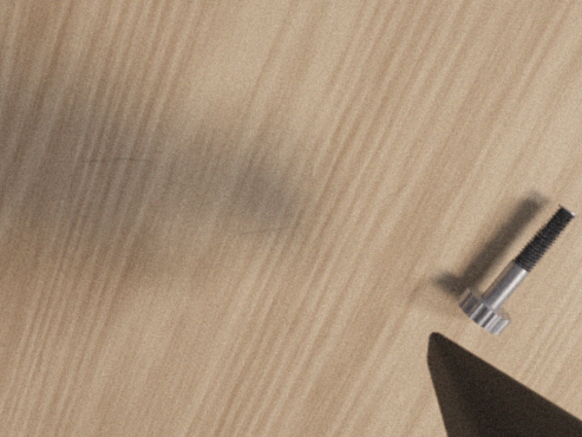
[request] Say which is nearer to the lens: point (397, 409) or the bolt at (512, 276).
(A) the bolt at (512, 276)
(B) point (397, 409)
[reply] (A)
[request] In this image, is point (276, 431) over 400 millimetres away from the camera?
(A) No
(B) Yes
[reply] (A)
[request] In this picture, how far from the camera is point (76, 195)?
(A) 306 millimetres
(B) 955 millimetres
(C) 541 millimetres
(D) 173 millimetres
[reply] (D)
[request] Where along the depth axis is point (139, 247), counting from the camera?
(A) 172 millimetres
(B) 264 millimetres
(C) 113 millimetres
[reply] (A)
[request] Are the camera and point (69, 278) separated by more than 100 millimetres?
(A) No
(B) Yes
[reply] (B)
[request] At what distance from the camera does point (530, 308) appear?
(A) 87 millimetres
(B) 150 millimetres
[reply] (B)
